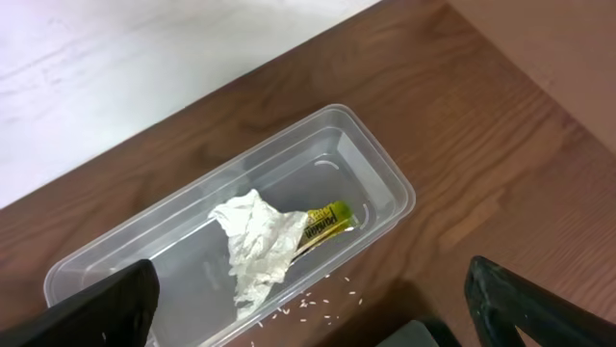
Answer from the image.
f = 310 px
**L/R offset to the green-and-yellow wrapper near (327,222) from the tips in metres? Positive means left.**
-0.025

**Hey, is the white napkin near (256,245) within 0.4 m of your fingertips right now?**
yes

**Approach-axis distance from fingertips to the green-and-yellow wrapper near (327,222), please. Answer in metres.**
0.236

